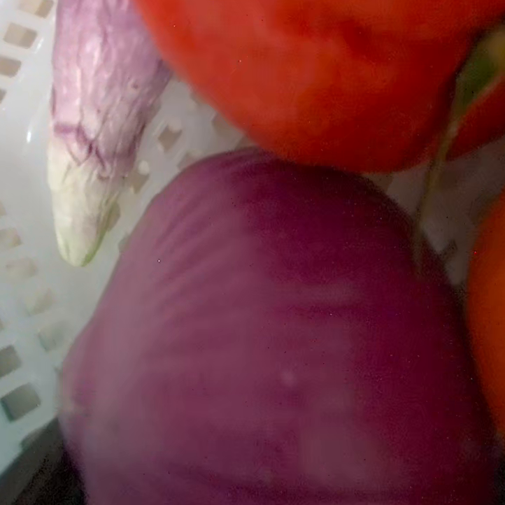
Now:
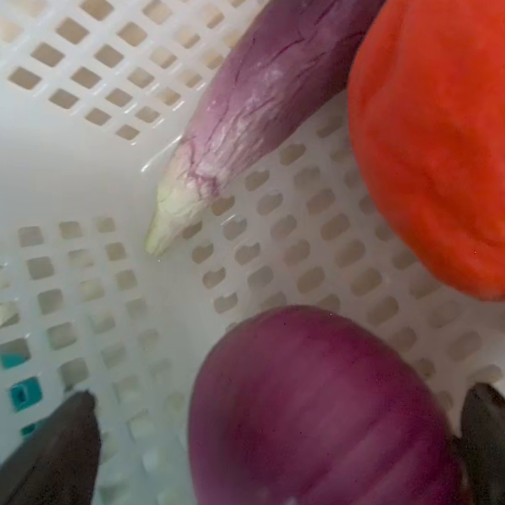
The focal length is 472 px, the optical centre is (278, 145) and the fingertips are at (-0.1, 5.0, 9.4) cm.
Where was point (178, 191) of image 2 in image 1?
[48, 154]
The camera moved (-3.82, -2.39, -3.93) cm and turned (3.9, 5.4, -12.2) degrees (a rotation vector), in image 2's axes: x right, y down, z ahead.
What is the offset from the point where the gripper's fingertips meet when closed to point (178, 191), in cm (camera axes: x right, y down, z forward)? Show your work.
Match in image 1: (48, 154)
Lens distortion: small
Corrected for the turn = (48, 154) rotated by (-3.9, -5.4, 12.2) degrees = (-10, 131)
Shift in x = -10 - 178 = -188 px
Pixels from centre = -10 - 278 = -288 px
Depth = (focal length · move right - pixels from centre · move ahead) / shift = (472 · (-3.82) - (-288) · (-3.93)) / (-188) = (-1803.04 - 1131.84) / (-188) = -2934.88 / (-188) = 15.6 cm
Right of the camera = (x - centre x) · depth / focal length = (178 - 278) · 15.6 / 472 = -3.3 cm
Down from the camera = (y - centre y) · depth / focal length = (191 - 145) · 15.6 / 472 = 1.5 cm
Offset = (right, down, depth) - fingertips = (-3.3, 1.5, 15.6) - (-0.1, 5.0, 9.4) = (-3.2, -3.5, 6.2) cm
Between the fingers? no
